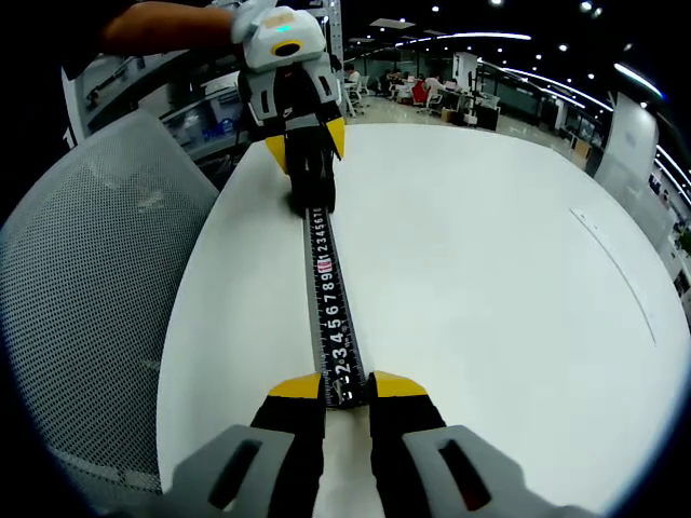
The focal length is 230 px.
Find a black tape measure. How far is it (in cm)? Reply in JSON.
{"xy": [343, 375], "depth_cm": 11.9}
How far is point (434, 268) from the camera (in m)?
0.182
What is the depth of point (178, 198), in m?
0.233
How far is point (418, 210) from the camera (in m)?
0.238
